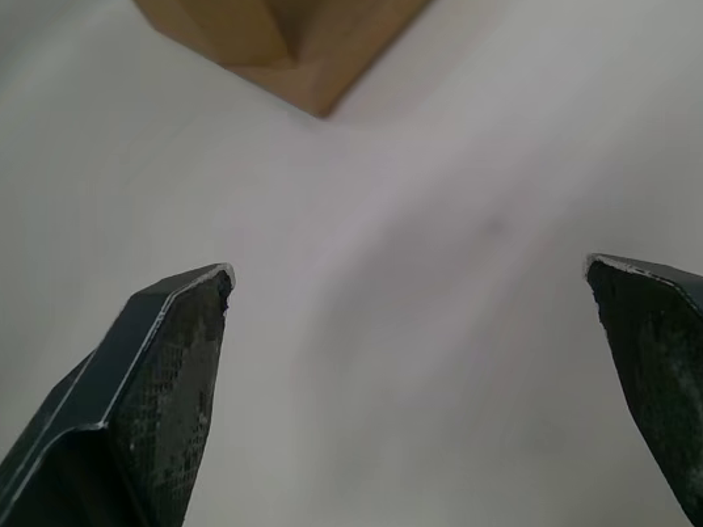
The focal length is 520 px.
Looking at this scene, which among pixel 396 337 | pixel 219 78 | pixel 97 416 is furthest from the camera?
pixel 219 78

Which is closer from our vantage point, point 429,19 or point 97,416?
point 97,416

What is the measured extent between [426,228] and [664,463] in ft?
0.317

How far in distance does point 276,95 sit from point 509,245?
0.378 feet

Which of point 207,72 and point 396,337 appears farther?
point 207,72

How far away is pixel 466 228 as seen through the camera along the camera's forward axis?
155 millimetres

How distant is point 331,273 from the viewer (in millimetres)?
166

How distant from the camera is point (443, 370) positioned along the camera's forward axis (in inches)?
5.44

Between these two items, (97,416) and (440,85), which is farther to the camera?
(440,85)

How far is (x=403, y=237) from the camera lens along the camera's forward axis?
16.3 centimetres

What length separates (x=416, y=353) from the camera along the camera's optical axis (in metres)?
0.144

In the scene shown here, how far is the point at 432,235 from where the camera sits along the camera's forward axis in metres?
0.159

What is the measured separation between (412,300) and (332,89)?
9.1 cm

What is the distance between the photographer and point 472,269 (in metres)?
0.148

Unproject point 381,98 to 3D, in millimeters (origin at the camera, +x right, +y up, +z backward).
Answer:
(11, 61, -190)

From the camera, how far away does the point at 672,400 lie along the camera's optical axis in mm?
74

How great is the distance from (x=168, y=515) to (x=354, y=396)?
0.079 metres

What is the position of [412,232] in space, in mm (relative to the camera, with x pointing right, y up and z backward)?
(20, 10, -162)

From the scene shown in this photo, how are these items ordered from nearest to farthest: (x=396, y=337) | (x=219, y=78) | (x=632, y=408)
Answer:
(x=632, y=408)
(x=396, y=337)
(x=219, y=78)

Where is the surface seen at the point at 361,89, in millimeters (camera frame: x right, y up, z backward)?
(4, 66, -195)

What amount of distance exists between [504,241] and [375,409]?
60 mm

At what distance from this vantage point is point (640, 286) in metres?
0.081

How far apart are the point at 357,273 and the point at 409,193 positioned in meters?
0.032
